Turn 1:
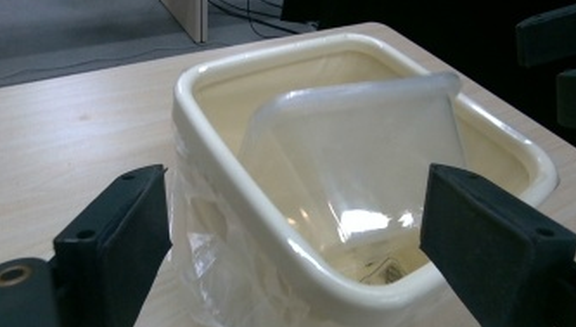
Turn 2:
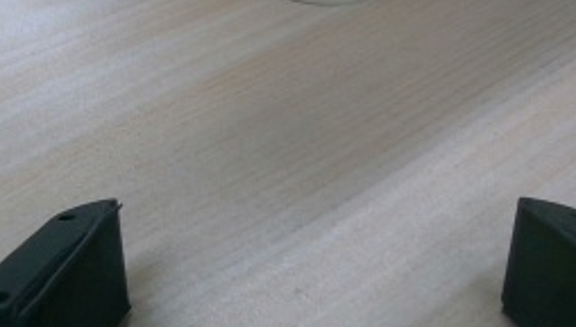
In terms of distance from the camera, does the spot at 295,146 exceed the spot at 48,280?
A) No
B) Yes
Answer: B
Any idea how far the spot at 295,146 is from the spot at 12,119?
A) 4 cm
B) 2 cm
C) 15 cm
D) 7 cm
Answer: D
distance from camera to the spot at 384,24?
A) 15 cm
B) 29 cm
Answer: A
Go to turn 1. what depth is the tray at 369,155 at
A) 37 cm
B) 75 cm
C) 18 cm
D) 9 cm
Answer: C
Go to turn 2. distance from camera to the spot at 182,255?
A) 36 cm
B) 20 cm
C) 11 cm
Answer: C
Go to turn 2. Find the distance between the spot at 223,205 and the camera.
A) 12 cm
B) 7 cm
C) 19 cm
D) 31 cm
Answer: A
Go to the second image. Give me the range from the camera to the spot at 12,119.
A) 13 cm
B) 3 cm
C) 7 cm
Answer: A
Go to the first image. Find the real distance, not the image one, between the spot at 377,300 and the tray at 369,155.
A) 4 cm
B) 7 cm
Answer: B
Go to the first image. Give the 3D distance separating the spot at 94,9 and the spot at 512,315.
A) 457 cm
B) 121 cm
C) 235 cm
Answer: C
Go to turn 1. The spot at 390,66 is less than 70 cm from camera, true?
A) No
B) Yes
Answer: B
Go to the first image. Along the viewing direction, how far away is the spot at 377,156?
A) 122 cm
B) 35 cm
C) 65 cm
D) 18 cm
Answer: D
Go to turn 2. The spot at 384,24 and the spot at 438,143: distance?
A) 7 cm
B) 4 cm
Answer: B
